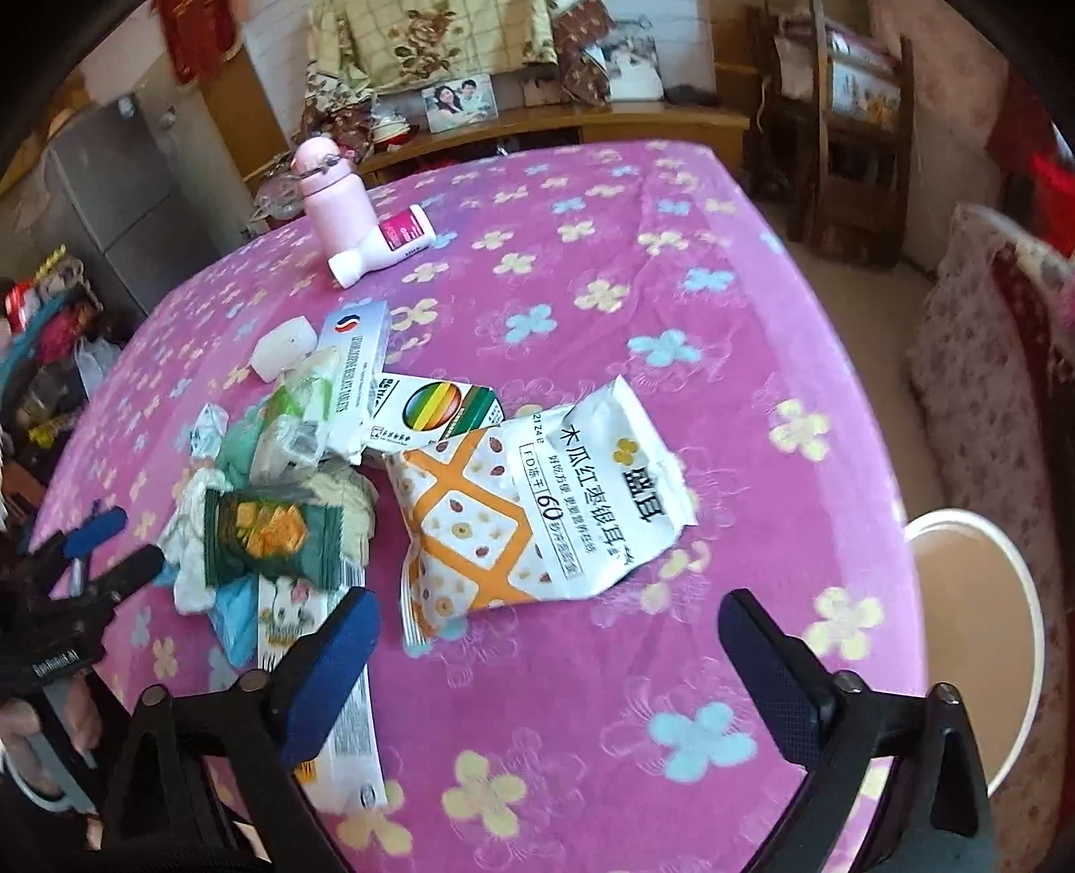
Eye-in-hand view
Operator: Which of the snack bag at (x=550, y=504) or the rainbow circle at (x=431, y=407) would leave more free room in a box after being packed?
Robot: The rainbow circle.
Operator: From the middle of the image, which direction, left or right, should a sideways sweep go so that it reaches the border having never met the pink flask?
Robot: Right.
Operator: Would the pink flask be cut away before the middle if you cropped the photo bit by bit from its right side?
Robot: No.
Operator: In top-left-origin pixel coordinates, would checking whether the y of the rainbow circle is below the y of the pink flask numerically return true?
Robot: No.
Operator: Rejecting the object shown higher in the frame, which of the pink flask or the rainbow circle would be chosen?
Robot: The rainbow circle.
